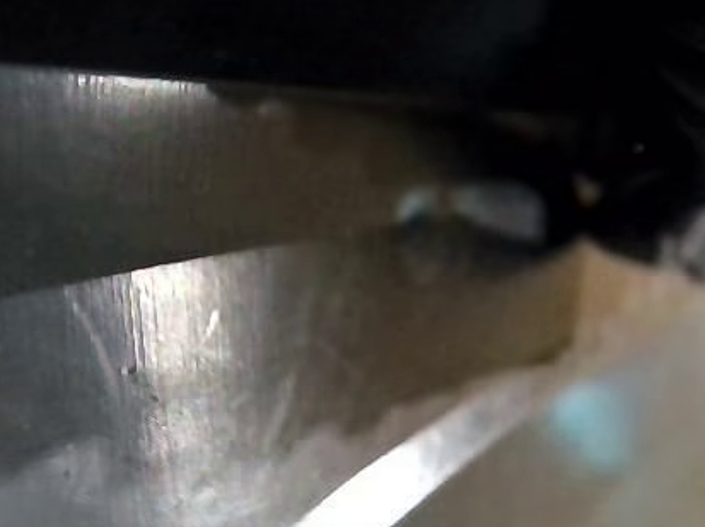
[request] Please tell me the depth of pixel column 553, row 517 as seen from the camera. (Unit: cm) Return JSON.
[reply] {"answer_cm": 8.1}
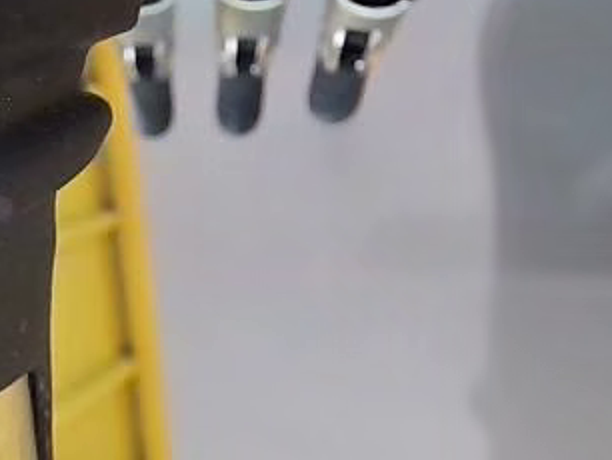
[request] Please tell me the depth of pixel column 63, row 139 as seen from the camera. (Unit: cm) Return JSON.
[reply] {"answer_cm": 5.8}
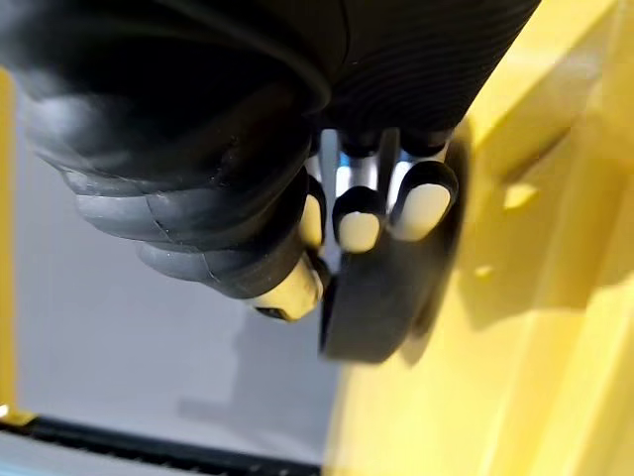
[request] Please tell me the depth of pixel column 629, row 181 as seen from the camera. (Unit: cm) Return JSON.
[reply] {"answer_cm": 11.3}
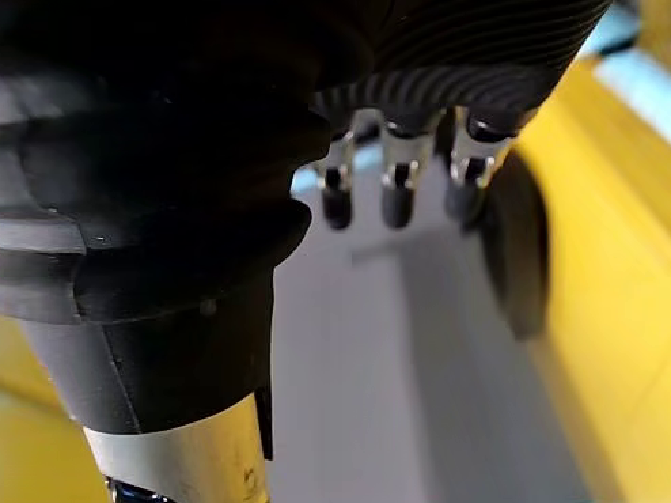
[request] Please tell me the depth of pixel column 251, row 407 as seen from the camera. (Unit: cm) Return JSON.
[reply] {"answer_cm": 8.9}
